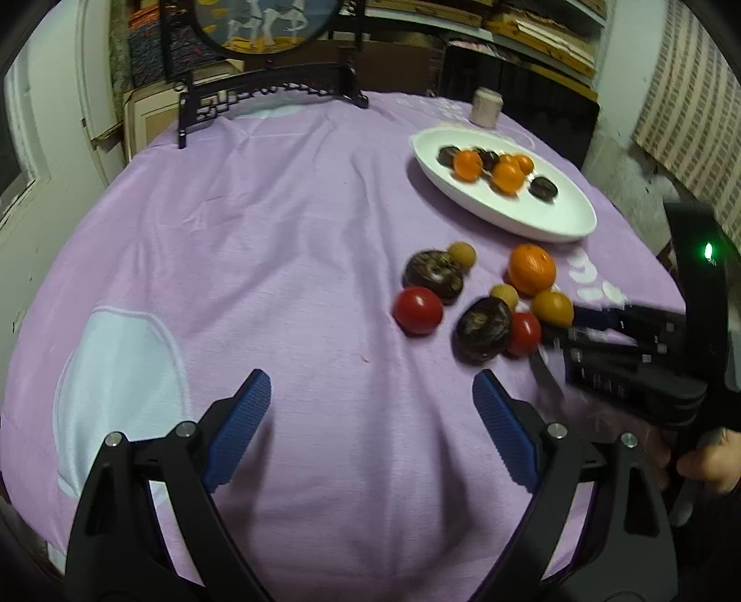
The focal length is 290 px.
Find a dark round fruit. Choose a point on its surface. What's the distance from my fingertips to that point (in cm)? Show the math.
Where the fingertips would meet: at (370, 368), depth ≈ 13.1 cm
Dark round fruit: at (433, 270), depth ≈ 19.1 cm
Ahead = object depth - fingertip depth = 19.1 - 13.1 = 6.0 cm
Right of the fingertips ≈ 4.3 cm
Down from the fingertips ≈ -5.1 cm
Total distance = √(ahead² + right² + down²) = √(6.0² + 4.3² + (-5.1)²) = 9.0 cm
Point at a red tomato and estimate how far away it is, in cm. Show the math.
Position in the image: (417, 308)
Opposite edges: (398, 294), (436, 326)
Span in the image = √((436 - 398)² + (326 - 294)²) = 50 px
True span ≈ 3.1 cm
Depth = focal length × true span / span in the image = 290 × 3.1 / 50 = 18.0 cm
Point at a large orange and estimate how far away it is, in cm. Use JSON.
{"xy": [531, 270], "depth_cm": 19.8}
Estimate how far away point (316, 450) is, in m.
0.13
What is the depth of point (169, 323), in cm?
15.9
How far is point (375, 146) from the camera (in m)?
0.36
